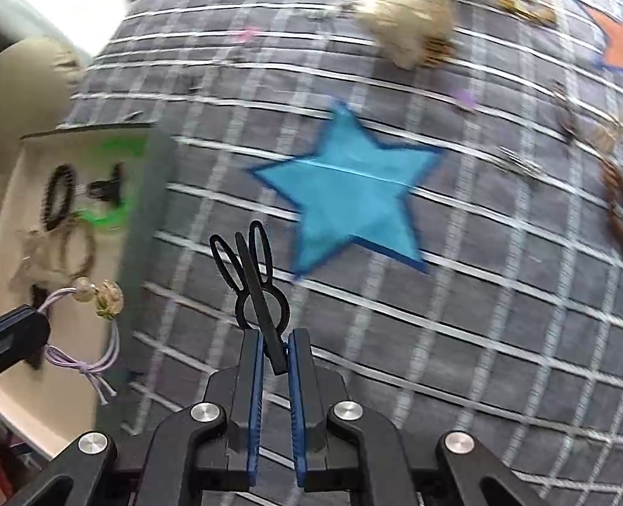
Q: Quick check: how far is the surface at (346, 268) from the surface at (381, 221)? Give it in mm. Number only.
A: 38
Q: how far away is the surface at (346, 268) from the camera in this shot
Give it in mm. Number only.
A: 232
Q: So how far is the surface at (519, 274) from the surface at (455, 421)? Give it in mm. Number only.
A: 100
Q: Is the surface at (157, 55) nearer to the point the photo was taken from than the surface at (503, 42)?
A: nope
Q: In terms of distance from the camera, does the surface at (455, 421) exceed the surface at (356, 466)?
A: yep
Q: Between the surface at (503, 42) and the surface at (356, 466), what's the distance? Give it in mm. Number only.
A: 318
